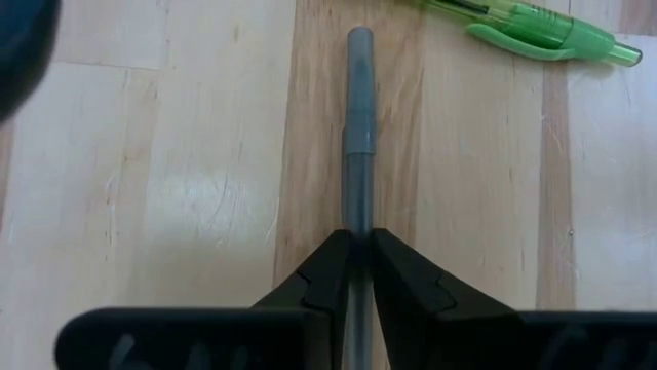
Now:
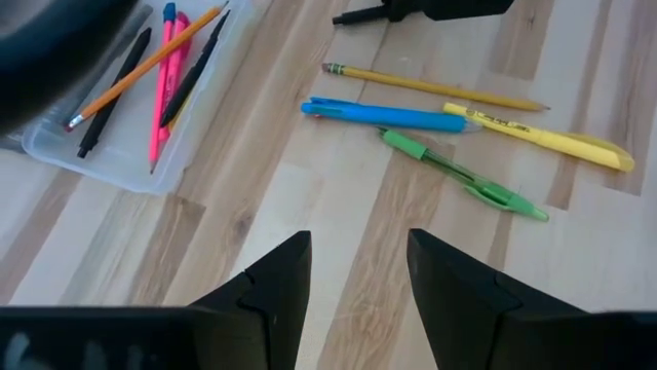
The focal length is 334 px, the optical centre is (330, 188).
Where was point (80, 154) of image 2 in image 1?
out of view
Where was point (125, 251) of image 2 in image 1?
out of view
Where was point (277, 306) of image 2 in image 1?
on the gripper
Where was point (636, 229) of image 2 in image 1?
out of view
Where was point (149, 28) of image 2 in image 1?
out of view
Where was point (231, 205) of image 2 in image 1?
out of view
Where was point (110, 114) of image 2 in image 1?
out of view
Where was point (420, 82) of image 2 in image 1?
out of view
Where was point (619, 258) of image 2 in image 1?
out of view
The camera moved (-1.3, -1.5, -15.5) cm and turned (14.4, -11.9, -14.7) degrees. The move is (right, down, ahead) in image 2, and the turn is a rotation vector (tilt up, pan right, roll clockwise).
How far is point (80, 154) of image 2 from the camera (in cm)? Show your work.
In image 1: out of view, so can't triangulate
Estimated depth ≈ 29.9 cm
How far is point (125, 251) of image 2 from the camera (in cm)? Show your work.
In image 1: out of view, so can't triangulate
Estimated depth ≈ 28.0 cm
